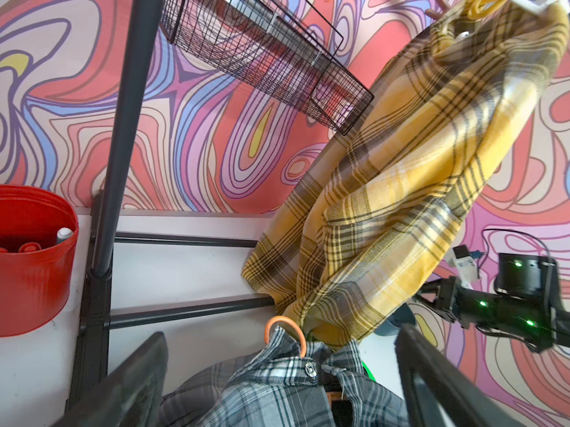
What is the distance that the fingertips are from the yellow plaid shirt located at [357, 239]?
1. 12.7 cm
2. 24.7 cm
2
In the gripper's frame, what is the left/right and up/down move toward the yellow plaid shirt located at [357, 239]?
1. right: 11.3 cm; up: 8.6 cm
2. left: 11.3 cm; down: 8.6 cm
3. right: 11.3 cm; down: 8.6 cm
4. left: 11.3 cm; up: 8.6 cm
3
